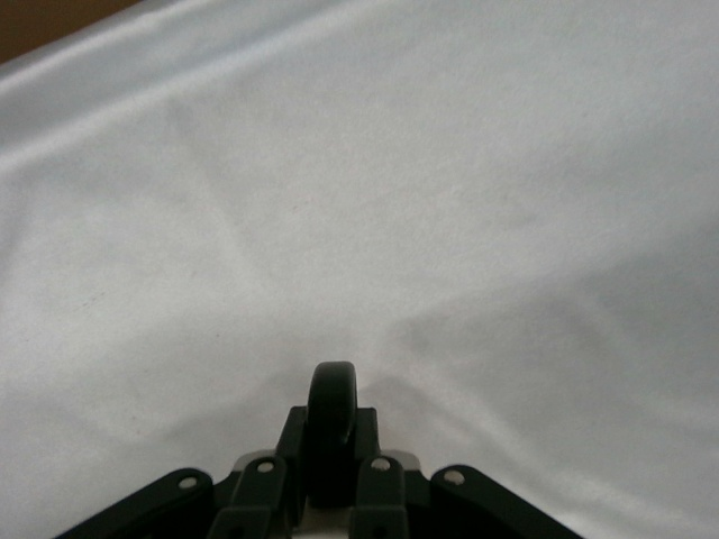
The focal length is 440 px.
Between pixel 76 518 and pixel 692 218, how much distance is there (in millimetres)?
381

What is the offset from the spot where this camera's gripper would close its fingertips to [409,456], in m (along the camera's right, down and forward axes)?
(0.033, 0.026, 0.037)

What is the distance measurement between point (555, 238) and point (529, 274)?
0.94 inches

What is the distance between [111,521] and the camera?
95 mm

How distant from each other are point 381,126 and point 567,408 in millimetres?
186

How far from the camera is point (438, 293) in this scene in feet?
0.788

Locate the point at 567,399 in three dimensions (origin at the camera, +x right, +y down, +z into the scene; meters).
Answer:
(0.113, 0.070, 0.237)

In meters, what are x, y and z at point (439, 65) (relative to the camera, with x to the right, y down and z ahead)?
(0.042, -0.112, 0.236)

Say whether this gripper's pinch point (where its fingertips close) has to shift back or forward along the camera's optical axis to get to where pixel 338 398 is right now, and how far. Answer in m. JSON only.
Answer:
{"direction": "back", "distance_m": 0.022}

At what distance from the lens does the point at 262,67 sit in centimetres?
23.5

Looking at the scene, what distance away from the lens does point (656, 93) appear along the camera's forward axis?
0.750ft

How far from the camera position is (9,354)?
24.7 cm

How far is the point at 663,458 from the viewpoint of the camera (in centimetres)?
23.5

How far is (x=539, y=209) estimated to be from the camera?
0.772 feet

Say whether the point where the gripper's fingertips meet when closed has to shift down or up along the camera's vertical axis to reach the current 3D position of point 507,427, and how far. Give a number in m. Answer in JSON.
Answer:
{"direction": "down", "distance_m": 0.027}

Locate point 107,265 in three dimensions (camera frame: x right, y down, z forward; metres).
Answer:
(-0.143, -0.003, 0.241)

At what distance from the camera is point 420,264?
0.240 metres

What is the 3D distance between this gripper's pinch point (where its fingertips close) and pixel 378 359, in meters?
0.082

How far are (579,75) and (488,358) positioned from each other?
161 millimetres

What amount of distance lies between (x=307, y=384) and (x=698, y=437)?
0.702 feet

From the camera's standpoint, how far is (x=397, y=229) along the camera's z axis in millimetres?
241

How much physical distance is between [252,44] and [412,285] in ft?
0.519
